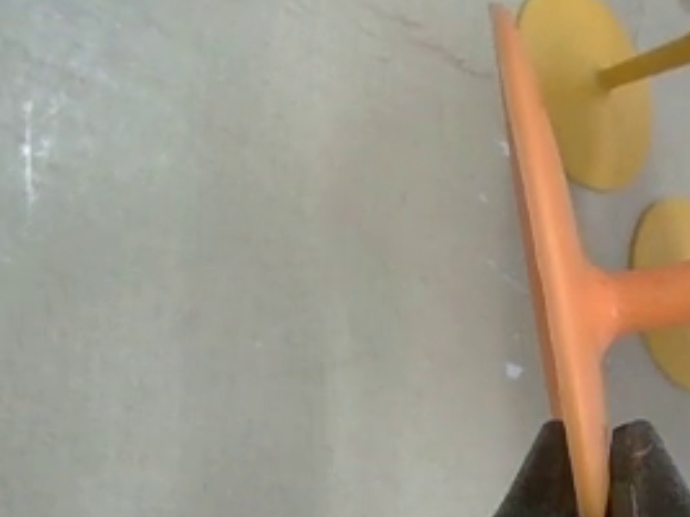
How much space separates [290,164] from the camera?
11.83 inches

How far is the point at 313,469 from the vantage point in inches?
11.19

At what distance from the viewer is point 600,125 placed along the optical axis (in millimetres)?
389

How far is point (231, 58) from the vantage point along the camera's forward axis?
29.6 cm

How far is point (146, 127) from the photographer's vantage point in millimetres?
276

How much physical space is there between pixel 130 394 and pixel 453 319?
103 millimetres

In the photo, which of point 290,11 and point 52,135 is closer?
point 52,135

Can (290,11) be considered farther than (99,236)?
Yes

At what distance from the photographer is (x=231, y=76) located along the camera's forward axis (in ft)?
0.967

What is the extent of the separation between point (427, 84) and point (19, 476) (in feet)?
0.537

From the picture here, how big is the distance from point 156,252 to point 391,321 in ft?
0.229

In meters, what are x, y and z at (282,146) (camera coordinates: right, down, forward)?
(-0.014, -0.028, 0.300)

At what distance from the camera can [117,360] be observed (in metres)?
0.259

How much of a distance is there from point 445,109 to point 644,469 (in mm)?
238

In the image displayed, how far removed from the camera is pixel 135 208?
0.269 meters

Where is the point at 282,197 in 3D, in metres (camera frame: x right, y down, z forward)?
(-0.014, -0.015, 0.296)

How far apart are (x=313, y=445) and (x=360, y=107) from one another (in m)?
0.096

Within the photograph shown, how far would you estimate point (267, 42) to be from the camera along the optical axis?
0.998ft

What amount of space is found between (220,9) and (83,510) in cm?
12.7

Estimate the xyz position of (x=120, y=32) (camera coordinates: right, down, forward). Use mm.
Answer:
(-49, -51, 277)
